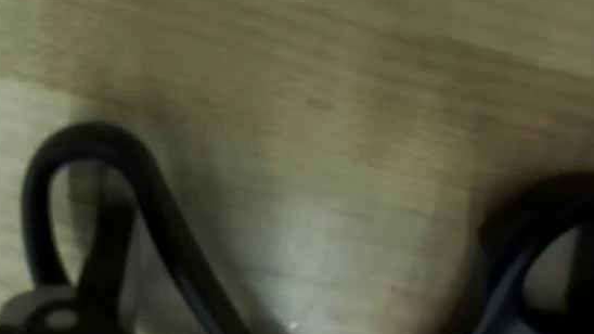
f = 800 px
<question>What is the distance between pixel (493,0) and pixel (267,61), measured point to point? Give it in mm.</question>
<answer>Roughly 41 mm.</answer>
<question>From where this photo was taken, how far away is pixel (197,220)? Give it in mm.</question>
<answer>Roughly 154 mm.</answer>
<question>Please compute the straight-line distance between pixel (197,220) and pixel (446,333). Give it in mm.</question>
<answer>Roughly 55 mm.</answer>
